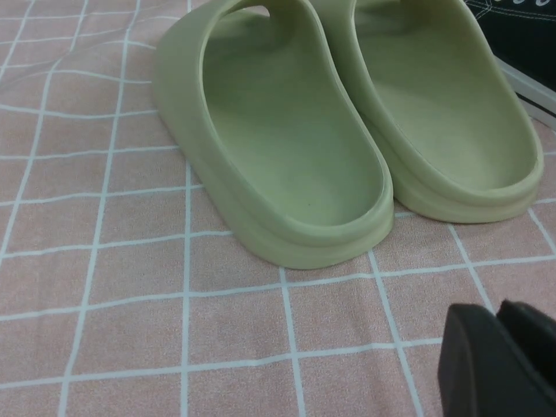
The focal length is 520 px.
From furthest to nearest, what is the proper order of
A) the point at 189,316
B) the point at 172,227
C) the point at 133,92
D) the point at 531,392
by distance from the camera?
the point at 133,92, the point at 172,227, the point at 189,316, the point at 531,392

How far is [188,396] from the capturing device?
22.4cm

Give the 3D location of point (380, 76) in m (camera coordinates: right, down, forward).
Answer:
(0.073, -0.094, 0.373)

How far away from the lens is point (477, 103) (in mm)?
346

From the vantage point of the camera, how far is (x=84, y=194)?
1.039 feet

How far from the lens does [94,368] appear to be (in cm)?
23.5

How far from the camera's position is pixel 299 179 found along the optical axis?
30.7 centimetres

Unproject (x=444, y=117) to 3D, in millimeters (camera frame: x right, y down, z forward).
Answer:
(111, -61, 349)

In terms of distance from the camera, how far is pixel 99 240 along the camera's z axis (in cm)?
29.1

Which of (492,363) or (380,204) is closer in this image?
(492,363)

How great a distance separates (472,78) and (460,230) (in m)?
0.117

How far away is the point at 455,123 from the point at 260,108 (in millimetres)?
129

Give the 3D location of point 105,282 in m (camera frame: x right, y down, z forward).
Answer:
(-0.088, 0.038, 0.269)

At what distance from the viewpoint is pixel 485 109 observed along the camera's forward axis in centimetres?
34.2

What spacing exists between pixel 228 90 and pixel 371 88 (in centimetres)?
10.4

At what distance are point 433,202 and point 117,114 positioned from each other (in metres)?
0.225

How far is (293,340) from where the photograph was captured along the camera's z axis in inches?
9.55

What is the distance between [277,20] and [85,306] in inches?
8.56

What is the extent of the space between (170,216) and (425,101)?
18.9 centimetres

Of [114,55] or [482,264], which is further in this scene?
[114,55]

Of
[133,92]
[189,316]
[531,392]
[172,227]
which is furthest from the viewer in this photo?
[133,92]

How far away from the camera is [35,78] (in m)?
0.398
